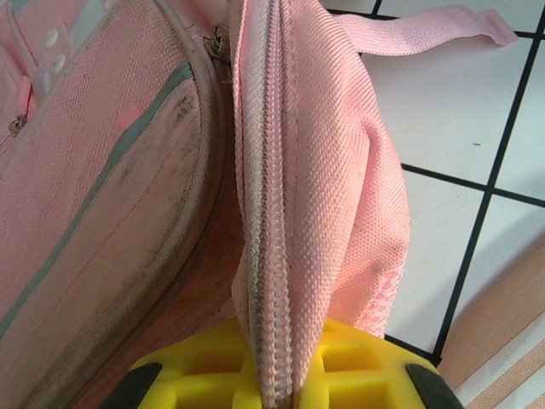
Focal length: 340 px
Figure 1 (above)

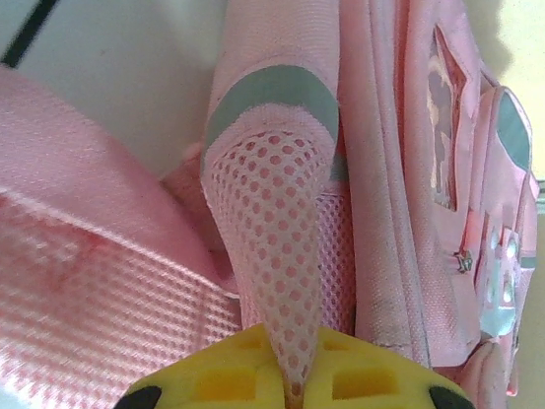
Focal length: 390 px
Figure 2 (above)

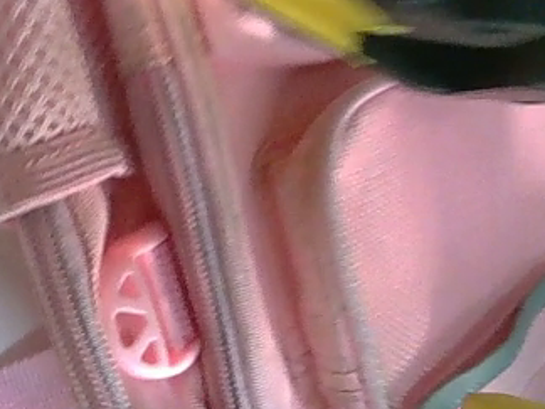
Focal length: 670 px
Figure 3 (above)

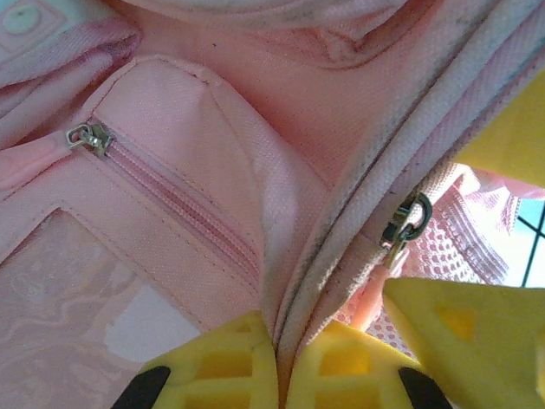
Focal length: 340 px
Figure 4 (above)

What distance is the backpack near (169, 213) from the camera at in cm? 10.9 centimeters
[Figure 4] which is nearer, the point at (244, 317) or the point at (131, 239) The point at (244, 317)
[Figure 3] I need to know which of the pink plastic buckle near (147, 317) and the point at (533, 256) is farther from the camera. The point at (533, 256)
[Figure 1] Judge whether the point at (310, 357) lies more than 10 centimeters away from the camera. No
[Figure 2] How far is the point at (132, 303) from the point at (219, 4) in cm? 11.8 centimeters
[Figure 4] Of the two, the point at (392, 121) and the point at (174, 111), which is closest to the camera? The point at (392, 121)
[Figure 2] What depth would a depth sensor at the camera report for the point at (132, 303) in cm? 10.2 centimeters
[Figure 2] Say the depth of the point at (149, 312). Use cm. 10.4 centimeters
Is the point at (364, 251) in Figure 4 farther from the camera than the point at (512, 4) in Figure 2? No
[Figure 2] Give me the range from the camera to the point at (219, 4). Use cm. 15.3 centimeters
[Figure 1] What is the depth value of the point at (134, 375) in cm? 6.1 centimeters
